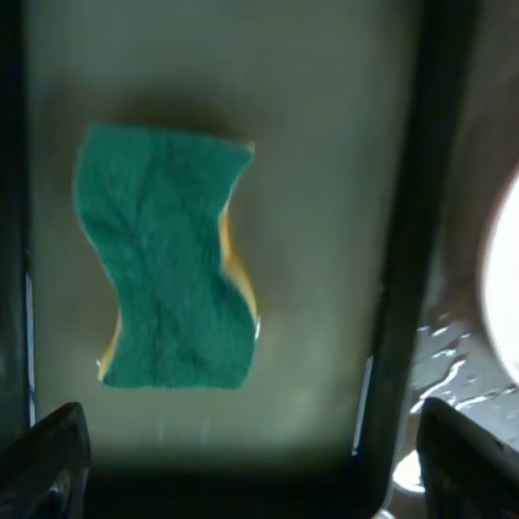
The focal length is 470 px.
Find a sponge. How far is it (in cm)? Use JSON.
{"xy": [157, 175], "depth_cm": 19.3}
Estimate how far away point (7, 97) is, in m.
0.194
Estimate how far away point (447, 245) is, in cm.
24.5
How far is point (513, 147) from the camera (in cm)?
23.6
